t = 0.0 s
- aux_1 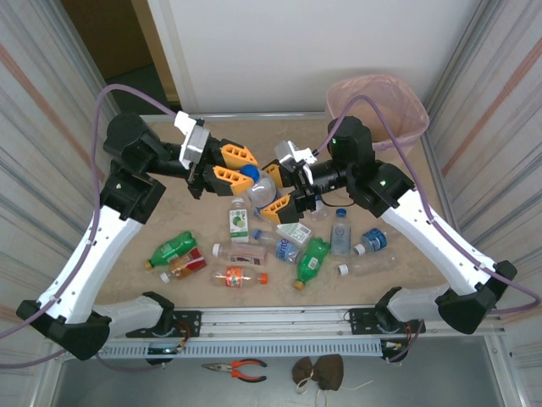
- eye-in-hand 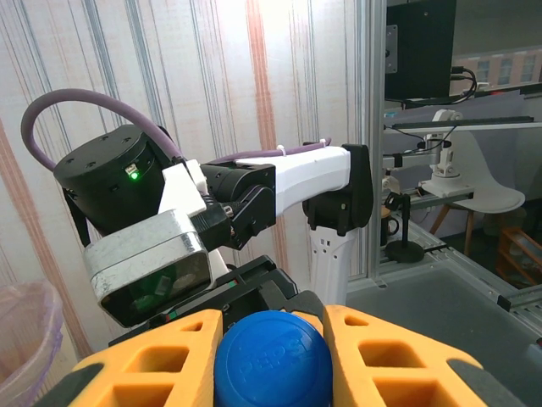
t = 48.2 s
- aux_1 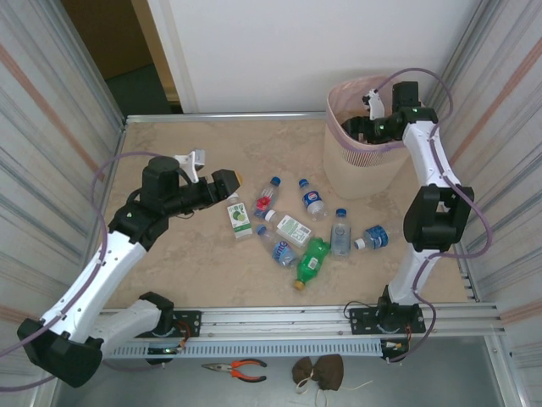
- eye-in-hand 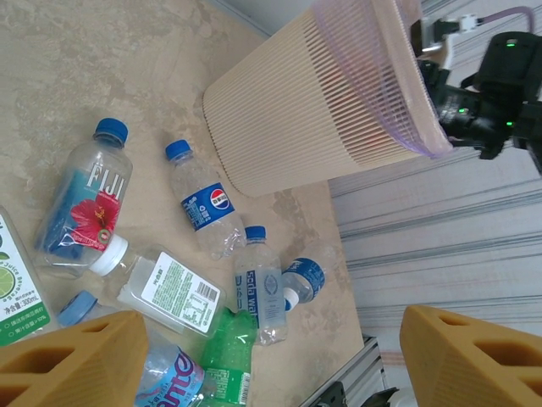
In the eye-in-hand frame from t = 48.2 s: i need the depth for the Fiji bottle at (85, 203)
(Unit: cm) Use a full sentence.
The distance from the camera to the Fiji bottle at (85, 203) is 28.0 cm.
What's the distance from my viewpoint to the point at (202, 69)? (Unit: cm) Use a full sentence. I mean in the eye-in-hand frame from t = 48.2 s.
Seen from the camera, the point at (202, 69) lies at a depth of 53.8 cm.
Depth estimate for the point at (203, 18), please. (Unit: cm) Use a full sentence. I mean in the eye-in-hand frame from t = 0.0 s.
Relative to the camera, the point at (203, 18) sits at a depth of 63.9 cm.
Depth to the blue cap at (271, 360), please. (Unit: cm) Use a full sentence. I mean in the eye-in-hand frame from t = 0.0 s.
The distance from the camera to the blue cap at (271, 360) is 7.8 cm.
